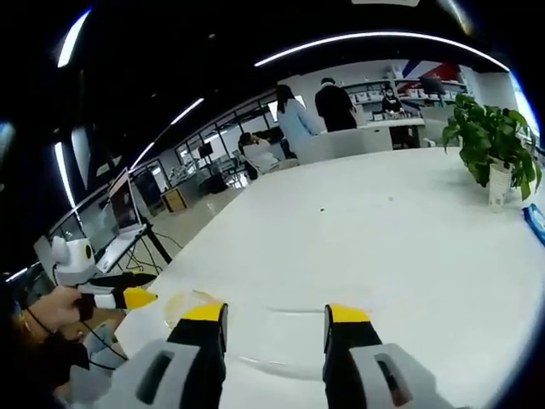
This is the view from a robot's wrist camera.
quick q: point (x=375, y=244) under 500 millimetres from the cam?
yes
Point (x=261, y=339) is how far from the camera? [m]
0.229 metres
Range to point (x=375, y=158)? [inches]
30.5 inches
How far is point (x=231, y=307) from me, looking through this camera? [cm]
30.7 centimetres
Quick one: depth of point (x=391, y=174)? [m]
0.562 metres
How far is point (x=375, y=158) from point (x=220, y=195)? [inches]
142.3 inches
